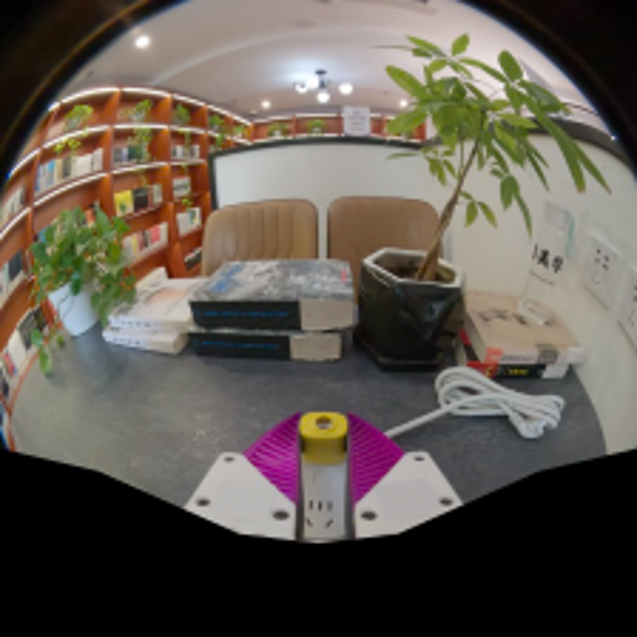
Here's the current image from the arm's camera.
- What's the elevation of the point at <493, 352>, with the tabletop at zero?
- 4.6 centimeters
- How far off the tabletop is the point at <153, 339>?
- 2.3 centimeters
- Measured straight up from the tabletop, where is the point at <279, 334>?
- 4.0 centimeters
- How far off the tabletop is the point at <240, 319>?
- 6.0 centimeters
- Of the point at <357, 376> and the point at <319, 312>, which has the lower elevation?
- the point at <357, 376>
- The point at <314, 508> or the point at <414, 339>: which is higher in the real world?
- the point at <414, 339>
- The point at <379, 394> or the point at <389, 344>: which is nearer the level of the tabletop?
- the point at <379, 394>
